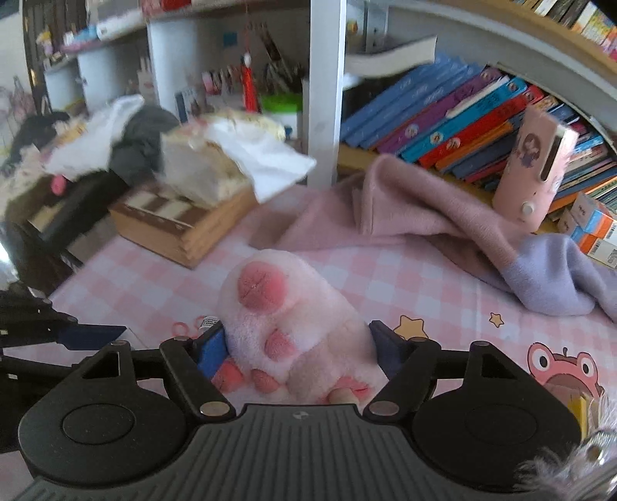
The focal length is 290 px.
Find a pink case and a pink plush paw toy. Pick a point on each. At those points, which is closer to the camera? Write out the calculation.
Pink case: pixel (532, 170), depth ≈ 25.4 cm
Pink plush paw toy: pixel (285, 320), depth ≈ 10.6 cm
Comparison: 10.6 < 25.4
Answer: pink plush paw toy
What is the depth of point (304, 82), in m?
0.394
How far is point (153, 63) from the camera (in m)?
0.460
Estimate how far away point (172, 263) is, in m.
0.308
